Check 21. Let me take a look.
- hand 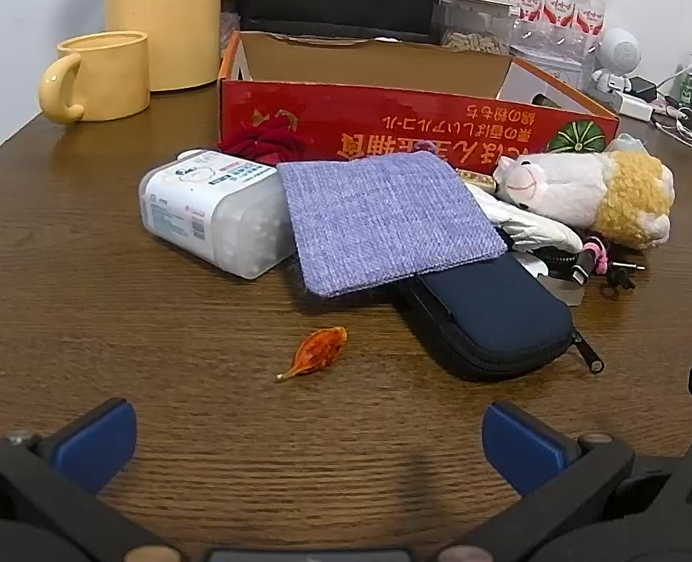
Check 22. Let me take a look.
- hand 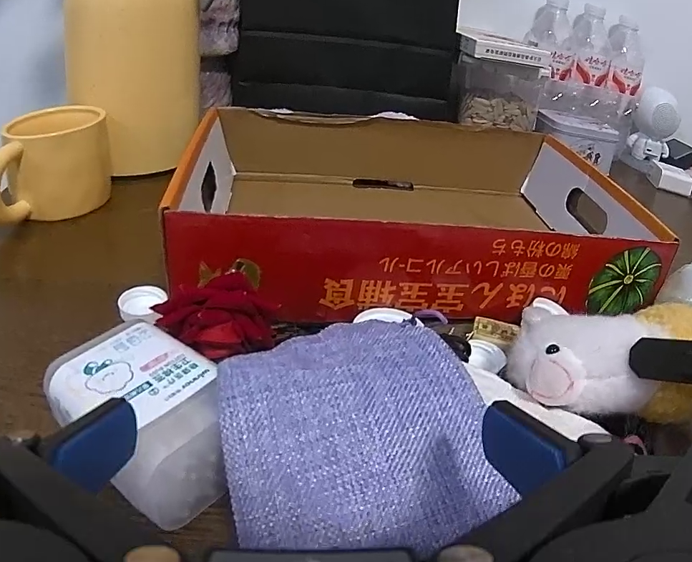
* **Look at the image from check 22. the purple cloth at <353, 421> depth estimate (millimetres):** 186
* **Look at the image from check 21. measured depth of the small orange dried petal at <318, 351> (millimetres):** 226
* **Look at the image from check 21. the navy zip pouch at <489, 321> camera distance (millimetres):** 230
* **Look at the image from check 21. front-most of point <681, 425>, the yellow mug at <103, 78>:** point <681, 425>
